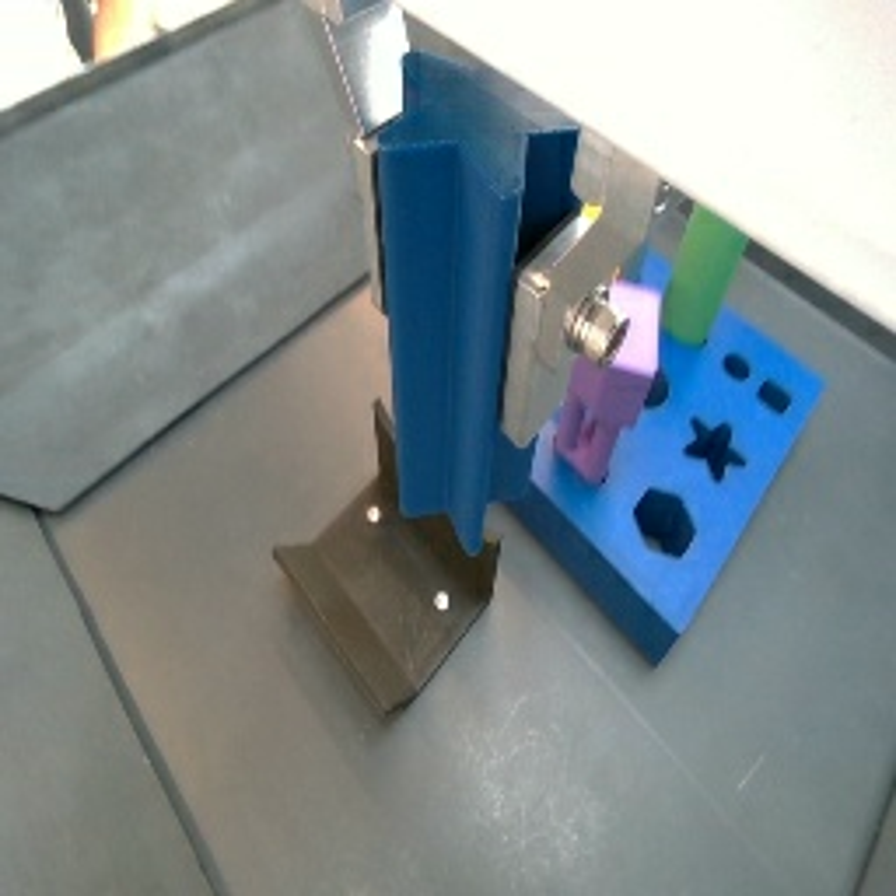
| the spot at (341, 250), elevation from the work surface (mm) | 22 |
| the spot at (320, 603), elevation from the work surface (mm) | 34 |
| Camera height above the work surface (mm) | 383 |
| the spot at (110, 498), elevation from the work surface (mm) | 0 |
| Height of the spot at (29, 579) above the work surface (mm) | 22 |
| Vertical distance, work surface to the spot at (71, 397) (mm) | 41 |
